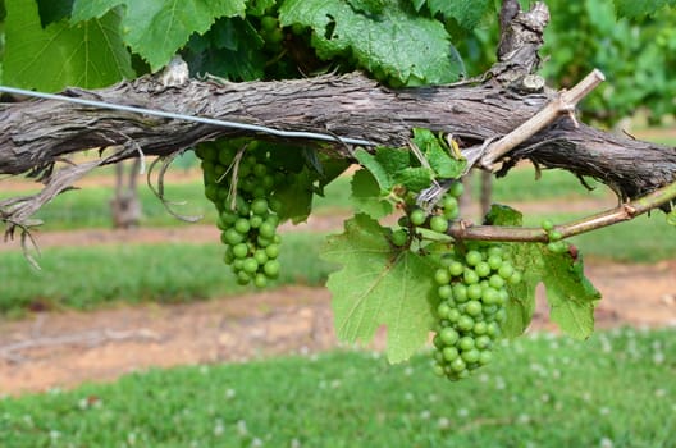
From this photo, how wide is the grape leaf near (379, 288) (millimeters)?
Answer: About 82 millimeters, judging by the image.
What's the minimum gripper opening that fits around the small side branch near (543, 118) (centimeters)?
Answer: The small side branch near (543, 118): about 1.1 centimeters.
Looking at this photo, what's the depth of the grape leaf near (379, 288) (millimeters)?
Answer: It's 1083 millimeters away.
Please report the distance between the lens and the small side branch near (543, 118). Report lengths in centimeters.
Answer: It's roughly 100.4 centimeters from the lens.
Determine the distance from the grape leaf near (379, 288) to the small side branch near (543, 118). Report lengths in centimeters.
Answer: That's roughly 18.9 centimeters.
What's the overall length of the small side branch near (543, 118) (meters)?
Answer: 0.109 meters or so.
